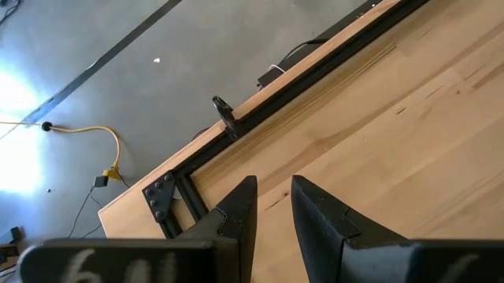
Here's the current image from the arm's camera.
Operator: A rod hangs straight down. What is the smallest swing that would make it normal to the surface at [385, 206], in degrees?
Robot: 0
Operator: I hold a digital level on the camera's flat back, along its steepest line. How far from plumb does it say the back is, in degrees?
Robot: 71
